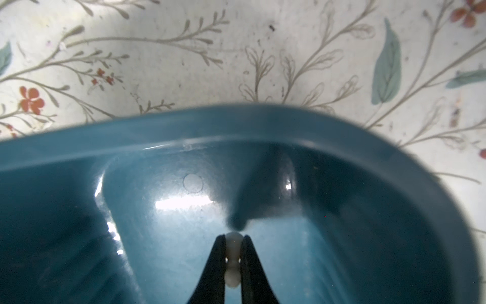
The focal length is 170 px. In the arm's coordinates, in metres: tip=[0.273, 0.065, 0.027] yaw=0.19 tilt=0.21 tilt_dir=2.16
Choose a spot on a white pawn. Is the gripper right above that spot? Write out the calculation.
White pawn: pixel (233, 236)
Where the gripper would land: (232, 245)
Gap right in the image ≈ 0.000 m
Gap up in the image ≈ 0.003 m
Image right, in the arm's axes = (cos(yaw), sin(yaw)) = (cos(0.19), sin(0.19)) = (0.982, 0.189)
Image up, in the arm's axes = (-sin(yaw), cos(yaw)) = (-0.189, 0.982)
Move = gap right × image right + gap up × image up = 0.000 × (0.982, 0.189) + 0.003 × (-0.189, 0.982) = (-0.001, 0.003) m
Target = tip + move = (0.273, 0.065) + (-0.001, 0.003) = (0.272, 0.068) m
Distance to move = √((-0.001)² + 0.003²) = 0.003 m
Lined up (within 0.02 m)? 0.003 < 0.02, so yes
